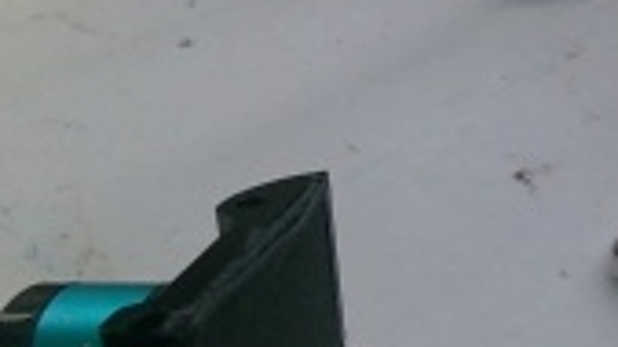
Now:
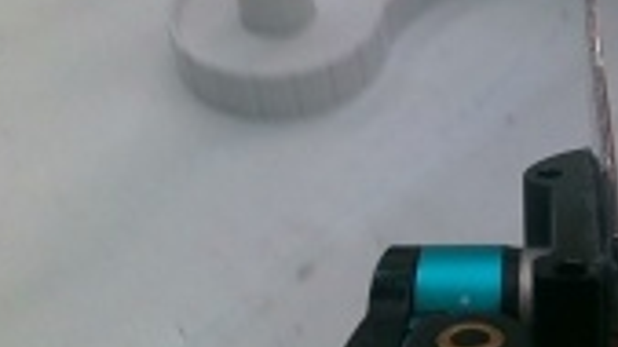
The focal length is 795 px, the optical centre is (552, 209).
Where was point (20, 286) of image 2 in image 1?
[407, 58]
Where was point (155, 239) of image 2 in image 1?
[478, 42]
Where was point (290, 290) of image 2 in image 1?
[565, 63]
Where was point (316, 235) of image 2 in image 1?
[574, 43]
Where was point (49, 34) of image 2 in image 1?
out of view
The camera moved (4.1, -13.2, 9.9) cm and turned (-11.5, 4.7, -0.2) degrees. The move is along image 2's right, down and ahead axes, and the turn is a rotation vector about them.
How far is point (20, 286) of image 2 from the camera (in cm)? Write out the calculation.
In image 1: (407, 58)
Lens distortion: too large to triangulate
Estimated depth ≈ 17.6 cm
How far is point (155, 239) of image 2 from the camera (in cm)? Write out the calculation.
In image 1: (478, 42)
Lens distortion: small
With the camera's turn undone = (478, 42) rotated by (11.5, -4.7, 0.2) degrees = (405, -138)
Shift in y = -138 − 239 = -377 px
Pixels from centre = -138 − 209 = -347 px
Depth = (focal length × move down − pixels from centre × move ahead) / shift = (795 × (-13.2) − (-347) × 9.9) / (-377) = (-10494 − (-3435.3)) / (-377) = -7058.7 / (-377) = 18.7 cm
